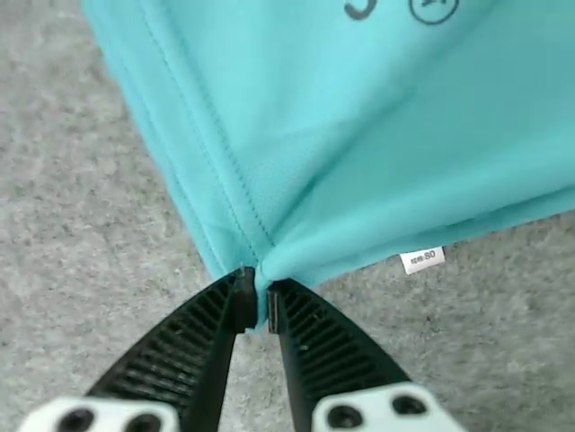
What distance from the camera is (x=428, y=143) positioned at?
12.1cm

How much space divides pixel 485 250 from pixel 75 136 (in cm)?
14.1

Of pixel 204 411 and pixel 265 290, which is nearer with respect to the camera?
pixel 204 411

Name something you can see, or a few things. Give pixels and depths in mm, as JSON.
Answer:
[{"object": "small white label", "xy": [421, 259], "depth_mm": 142}]

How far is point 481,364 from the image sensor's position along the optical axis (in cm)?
15.7

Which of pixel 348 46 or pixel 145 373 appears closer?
pixel 145 373

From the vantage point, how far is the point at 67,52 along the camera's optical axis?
122 millimetres

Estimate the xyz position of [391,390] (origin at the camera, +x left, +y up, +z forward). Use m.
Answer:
(-0.022, -0.034, 0.079)

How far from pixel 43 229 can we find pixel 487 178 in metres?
0.144

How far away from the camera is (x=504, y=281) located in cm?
14.4

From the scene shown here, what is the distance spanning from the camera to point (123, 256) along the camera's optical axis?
14.6cm

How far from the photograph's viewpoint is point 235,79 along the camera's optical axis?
11.8 cm

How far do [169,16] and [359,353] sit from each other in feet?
0.325

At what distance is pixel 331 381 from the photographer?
83mm

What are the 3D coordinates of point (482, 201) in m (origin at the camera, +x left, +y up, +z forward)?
(-0.059, 0.004, 0.119)

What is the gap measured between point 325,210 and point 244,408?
95 mm

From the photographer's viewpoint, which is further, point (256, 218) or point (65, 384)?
point (65, 384)

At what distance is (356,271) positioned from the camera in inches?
5.67
